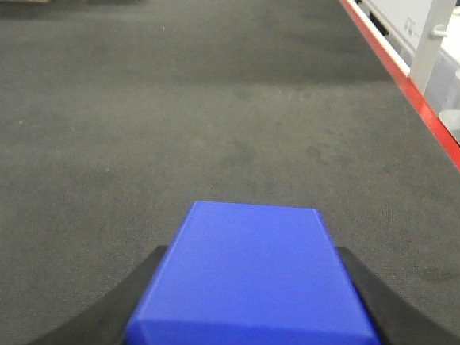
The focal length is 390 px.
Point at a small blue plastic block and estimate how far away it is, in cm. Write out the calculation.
Location: (251, 299)
Endpoints: (147, 291), (354, 291)
Span in pixels = 354 - 147 = 207 px
Actual span: about 4.7 cm
Distance = focal length * actual span / span in pixels = 390 * 4.7 / 207 = 8.9 cm
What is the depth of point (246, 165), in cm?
53.0
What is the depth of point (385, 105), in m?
0.67
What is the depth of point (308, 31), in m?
0.93
